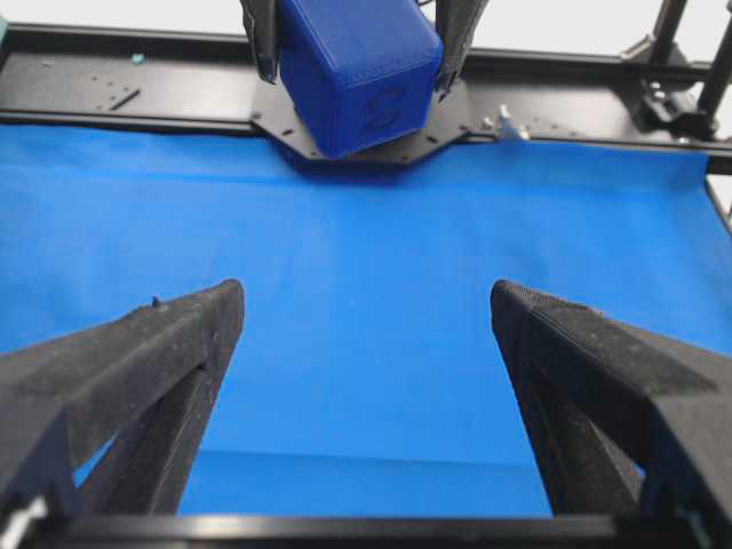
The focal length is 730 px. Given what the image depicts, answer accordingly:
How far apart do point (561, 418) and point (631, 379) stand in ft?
0.123

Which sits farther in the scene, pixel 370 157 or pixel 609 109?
pixel 609 109

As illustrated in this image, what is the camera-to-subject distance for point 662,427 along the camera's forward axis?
0.088 meters

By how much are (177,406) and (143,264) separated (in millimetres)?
406

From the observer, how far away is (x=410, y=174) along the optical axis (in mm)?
604

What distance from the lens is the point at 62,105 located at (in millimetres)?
670

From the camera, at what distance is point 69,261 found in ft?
1.721

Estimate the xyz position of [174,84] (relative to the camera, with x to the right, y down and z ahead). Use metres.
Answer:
(-0.174, -0.181, 0.706)

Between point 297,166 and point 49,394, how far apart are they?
0.518 metres

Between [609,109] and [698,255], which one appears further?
[609,109]

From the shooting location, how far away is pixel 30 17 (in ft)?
2.599

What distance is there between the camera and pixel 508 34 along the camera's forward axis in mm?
817

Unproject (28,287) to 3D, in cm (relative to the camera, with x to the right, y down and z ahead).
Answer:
(-22.6, 1.2, 50.4)

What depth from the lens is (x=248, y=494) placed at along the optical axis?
41.2 centimetres

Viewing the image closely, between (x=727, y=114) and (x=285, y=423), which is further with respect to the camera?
(x=727, y=114)

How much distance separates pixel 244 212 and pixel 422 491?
26.1 cm

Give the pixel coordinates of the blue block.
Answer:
(358,70)

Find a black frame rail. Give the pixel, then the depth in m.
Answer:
(114, 103), 0.673 m

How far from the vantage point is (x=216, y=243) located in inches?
21.45
